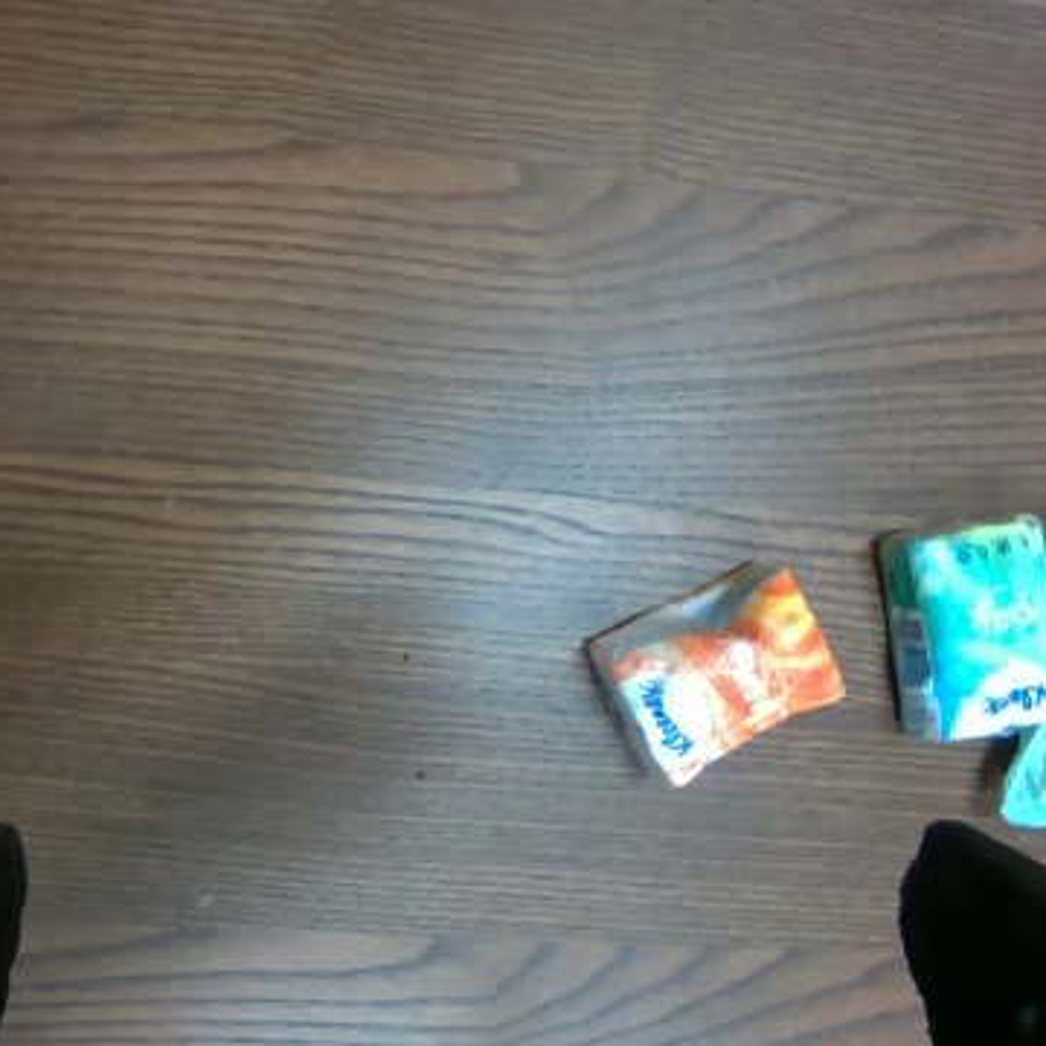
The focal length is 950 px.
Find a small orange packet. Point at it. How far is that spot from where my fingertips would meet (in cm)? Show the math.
Where the fingertips would meet: at (445, 859), depth ≈ 9.5 cm
Small orange packet: at (719, 663), depth ≈ 31.6 cm
Forward = object depth − fingertip depth = 31.6 − 9.5 = 22.1 cm
Right of the fingertips ≈ 8.9 cm
Down from the fingertips ≈ 1.3 cm
Total distance = √(forward² + right² + down²) = √(22.1² + 8.9² + 1.3²) = 23.9 cm
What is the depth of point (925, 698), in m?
0.34
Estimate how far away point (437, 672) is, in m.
0.34
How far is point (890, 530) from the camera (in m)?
0.36
